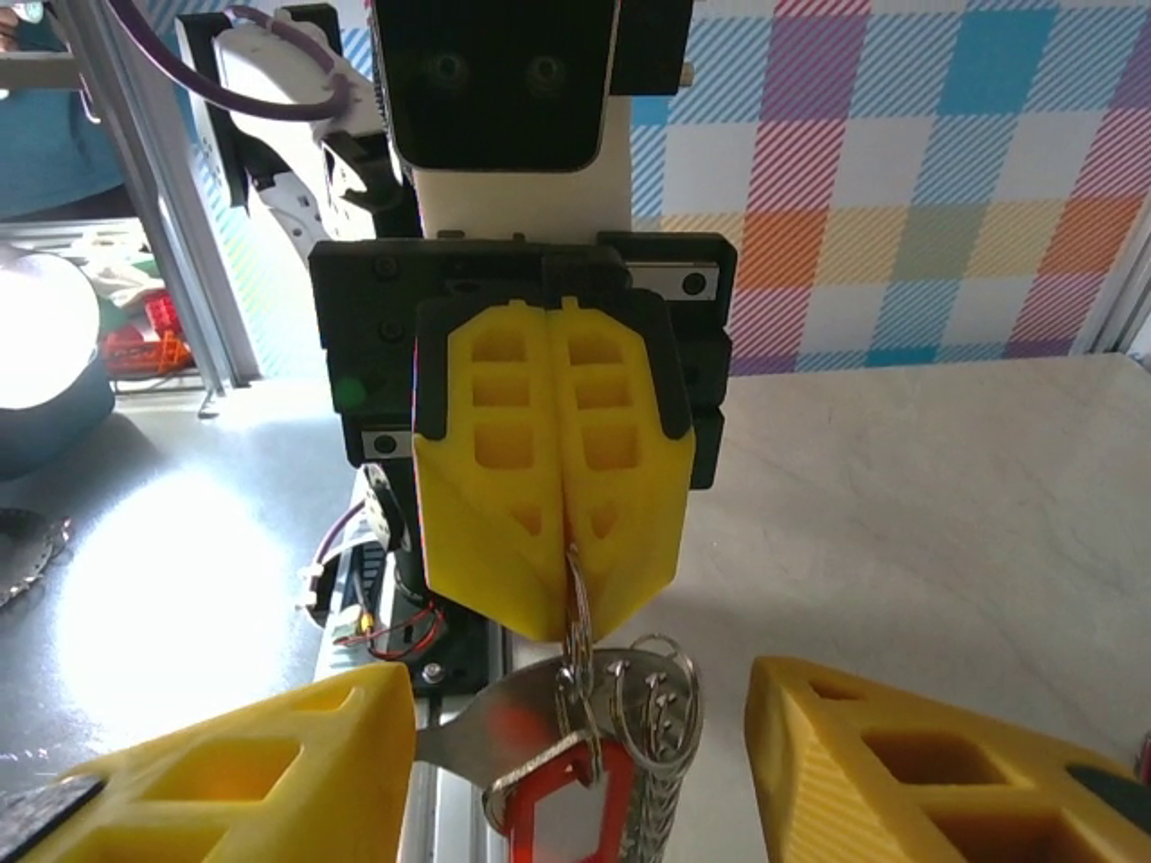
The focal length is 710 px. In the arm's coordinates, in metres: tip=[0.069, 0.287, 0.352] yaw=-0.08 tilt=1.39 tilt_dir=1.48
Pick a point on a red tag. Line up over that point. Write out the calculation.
Red tag: pixel (562, 822)
Going straight down, the gripper lands at: (577, 746)
Offset right in the image ≈ -0.002 m
Offset up in the image ≈ -0.004 m
Image right, in the arm's axes = (cos(yaw), sin(yaw)) = (cos(-0.08), sin(-0.08)) = (0.997, -0.080)
Image up, in the arm's axes = (-sin(yaw), cos(yaw)) = (0.080, 0.997)
Move = offset right · image right + offset up · image up = -0.002 · (0.997, -0.080) + (-0.004) · (0.080, 0.997) = (-0.002, -0.004) m
New position = tip + move = (0.069, 0.287) + (-0.002, -0.004) = (0.067, 0.283) m
Length of the move = √((-0.002)² + (-0.004)²) = 0.004 m
Lined up to begin with (within 0.02 m)? 0.004 < 0.02, so yes
